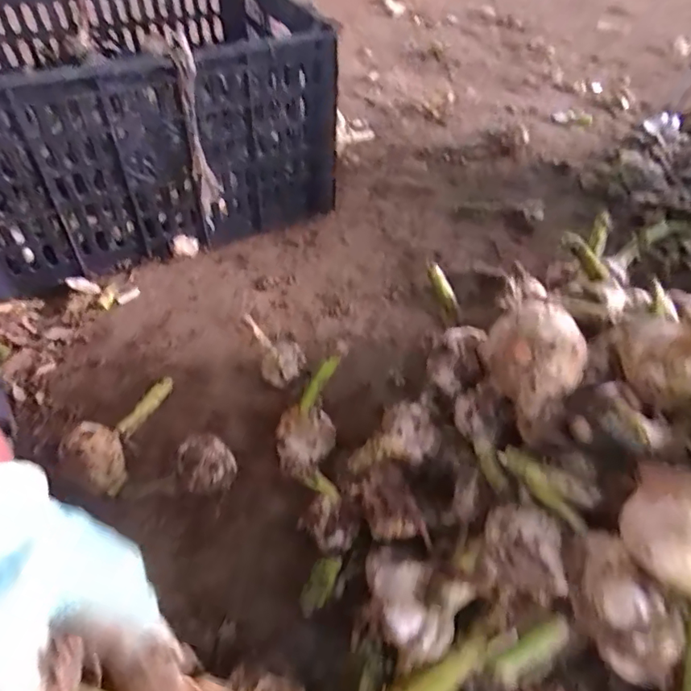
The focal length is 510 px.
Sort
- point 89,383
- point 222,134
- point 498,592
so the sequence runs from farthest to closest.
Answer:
point 222,134, point 89,383, point 498,592

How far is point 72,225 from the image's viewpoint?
0.541 m

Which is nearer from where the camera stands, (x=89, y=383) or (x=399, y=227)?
(x=89, y=383)

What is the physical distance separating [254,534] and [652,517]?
11.58 inches

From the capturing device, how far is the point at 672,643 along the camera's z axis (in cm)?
20.0

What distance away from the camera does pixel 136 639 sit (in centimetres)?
18.6

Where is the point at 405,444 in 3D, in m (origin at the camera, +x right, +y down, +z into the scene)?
(0.043, 0.071, 0.361)

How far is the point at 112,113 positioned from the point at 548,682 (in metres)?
0.558

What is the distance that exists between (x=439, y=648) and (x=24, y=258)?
540 millimetres

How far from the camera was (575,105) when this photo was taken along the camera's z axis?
0.971 m

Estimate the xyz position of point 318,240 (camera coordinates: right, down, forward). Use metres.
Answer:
(-0.036, -0.140, 0.675)

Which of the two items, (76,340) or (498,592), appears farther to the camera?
(76,340)

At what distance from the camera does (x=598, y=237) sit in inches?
23.04

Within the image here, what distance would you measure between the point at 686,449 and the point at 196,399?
1.300 feet

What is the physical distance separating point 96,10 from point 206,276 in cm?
37.1

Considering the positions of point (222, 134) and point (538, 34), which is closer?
point (222, 134)

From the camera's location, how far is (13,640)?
0.545 ft

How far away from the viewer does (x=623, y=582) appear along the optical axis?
206 mm

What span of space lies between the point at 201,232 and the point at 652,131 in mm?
823

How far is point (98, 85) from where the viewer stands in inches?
17.67

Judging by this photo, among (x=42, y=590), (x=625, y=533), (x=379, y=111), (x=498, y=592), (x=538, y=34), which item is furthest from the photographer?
(x=538, y=34)

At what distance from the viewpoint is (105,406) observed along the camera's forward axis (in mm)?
490

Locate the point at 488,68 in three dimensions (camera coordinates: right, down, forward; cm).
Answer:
(31.3, -60.8, 111.4)
